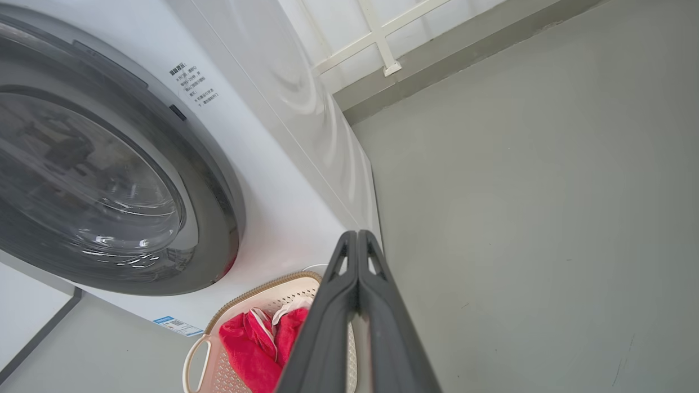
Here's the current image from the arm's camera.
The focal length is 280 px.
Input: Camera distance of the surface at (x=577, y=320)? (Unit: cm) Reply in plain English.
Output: About 38.9 cm.
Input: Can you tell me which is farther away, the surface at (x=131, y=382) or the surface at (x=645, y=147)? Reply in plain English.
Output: My answer is the surface at (x=131, y=382).
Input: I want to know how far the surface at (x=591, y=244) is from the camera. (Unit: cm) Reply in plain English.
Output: It's 44.7 cm away.
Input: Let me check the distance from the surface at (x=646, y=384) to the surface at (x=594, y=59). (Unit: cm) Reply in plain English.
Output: I'd say 81.2 cm.
